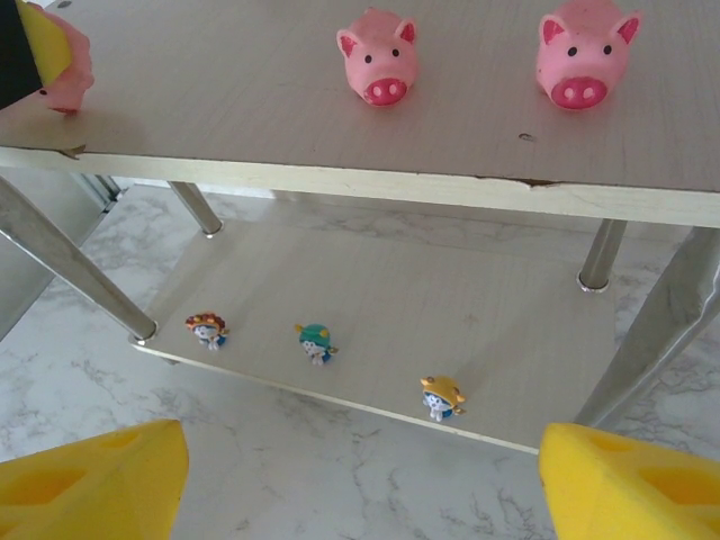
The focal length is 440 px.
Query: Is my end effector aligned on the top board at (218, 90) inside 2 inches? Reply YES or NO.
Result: NO
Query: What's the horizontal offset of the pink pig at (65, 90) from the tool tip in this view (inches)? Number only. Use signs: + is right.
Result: -6
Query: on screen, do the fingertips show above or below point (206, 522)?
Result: above
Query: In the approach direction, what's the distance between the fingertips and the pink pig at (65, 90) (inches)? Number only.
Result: 7
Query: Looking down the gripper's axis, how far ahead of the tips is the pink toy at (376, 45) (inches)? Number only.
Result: 5
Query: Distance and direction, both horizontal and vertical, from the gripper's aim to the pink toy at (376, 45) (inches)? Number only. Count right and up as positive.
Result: (+0, +3)
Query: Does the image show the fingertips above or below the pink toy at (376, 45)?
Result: below
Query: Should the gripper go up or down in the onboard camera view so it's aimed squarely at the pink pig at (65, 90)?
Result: up
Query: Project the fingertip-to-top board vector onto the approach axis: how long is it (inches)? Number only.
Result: 7
